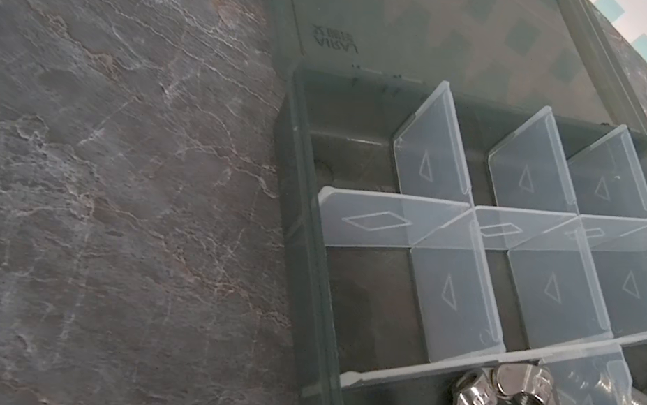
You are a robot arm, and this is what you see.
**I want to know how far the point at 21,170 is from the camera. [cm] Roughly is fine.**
about 20 centimetres

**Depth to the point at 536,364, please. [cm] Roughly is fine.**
about 24 centimetres

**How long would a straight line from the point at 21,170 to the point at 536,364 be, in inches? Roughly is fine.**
about 10 inches

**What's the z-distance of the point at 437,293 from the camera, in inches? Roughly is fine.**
about 9 inches

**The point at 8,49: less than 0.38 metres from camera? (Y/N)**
Y

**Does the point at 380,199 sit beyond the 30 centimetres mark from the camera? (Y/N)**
N

